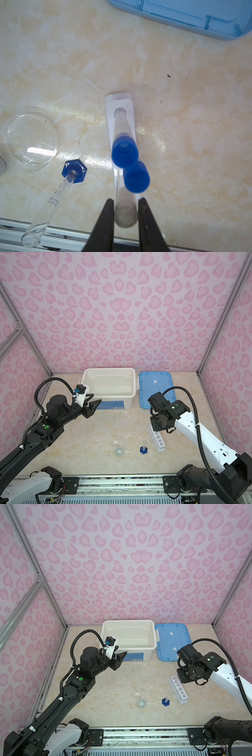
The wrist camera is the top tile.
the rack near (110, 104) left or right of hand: left
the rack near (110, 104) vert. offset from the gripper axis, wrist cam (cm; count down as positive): -3
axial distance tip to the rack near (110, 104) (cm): 12
